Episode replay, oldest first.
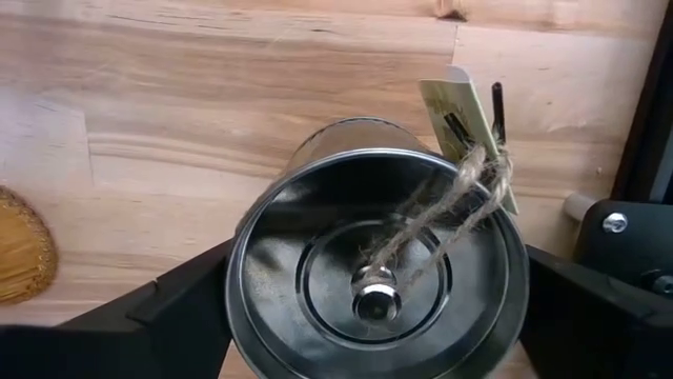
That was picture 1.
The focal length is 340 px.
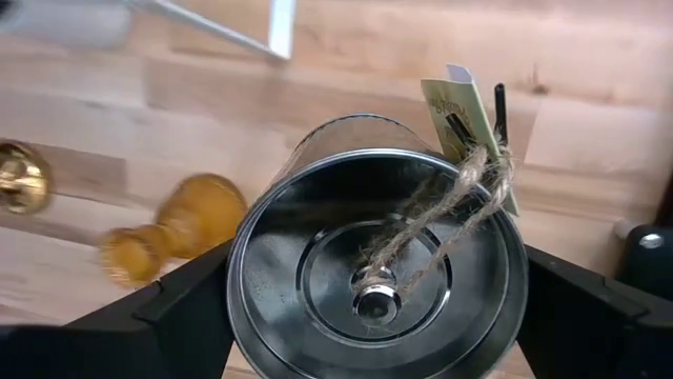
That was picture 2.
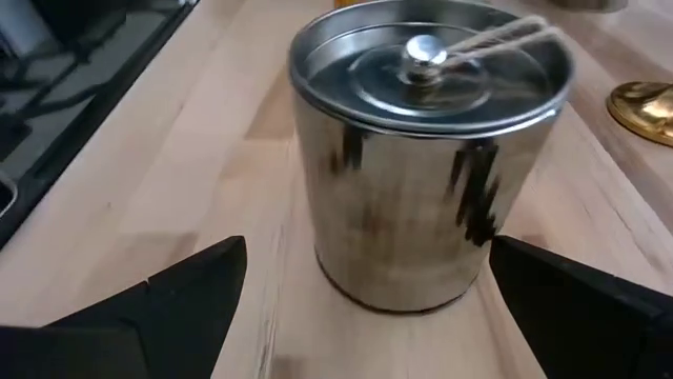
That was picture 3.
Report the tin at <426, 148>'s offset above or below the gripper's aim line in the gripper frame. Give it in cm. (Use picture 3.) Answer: up 3.8 centimeters
